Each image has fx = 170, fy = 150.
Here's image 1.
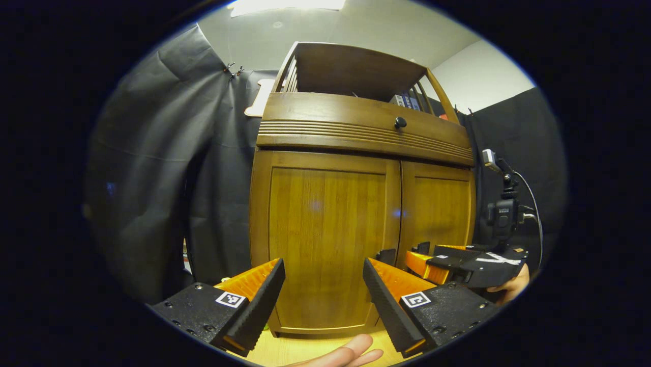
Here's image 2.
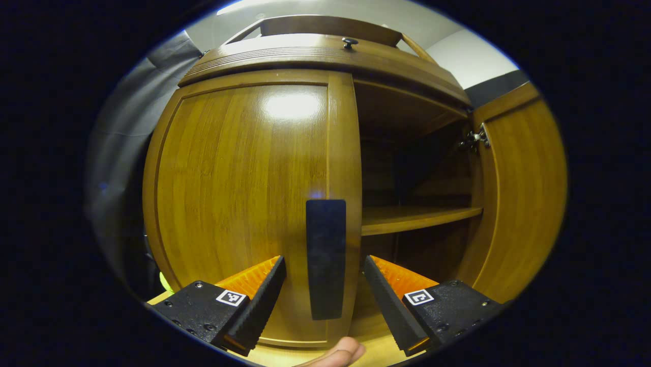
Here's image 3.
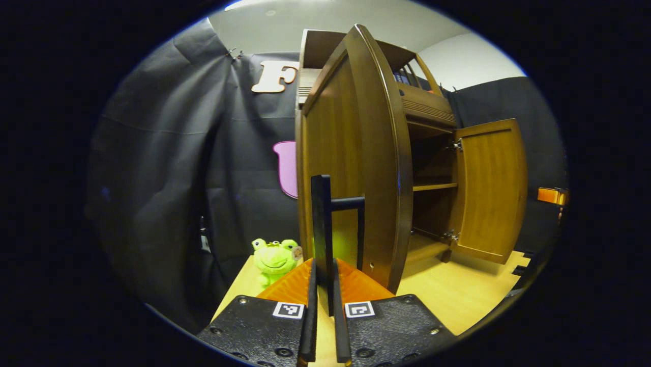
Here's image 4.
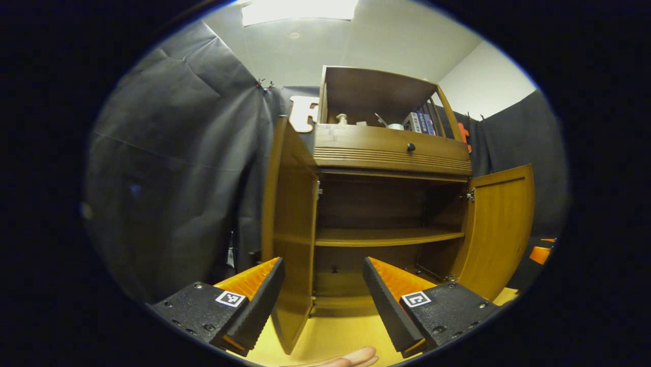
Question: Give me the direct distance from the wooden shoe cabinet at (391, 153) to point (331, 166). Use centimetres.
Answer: Around 14.3 centimetres.

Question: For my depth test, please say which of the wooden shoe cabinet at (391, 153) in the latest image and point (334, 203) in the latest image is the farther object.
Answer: Point (334, 203) in the latest image is further away.

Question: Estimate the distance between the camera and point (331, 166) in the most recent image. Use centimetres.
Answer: About 34.6 centimetres from the camera.

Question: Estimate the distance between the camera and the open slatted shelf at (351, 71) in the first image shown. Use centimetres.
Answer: The depth is 50.6 centimetres.

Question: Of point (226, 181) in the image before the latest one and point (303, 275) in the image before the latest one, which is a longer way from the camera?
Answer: Farther: point (226, 181) in the image before the latest one

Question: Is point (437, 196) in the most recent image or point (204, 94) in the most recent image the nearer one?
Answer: Point (204, 94) in the most recent image, it seems.

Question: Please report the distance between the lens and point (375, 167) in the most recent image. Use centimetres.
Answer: Around 33.8 centimetres.

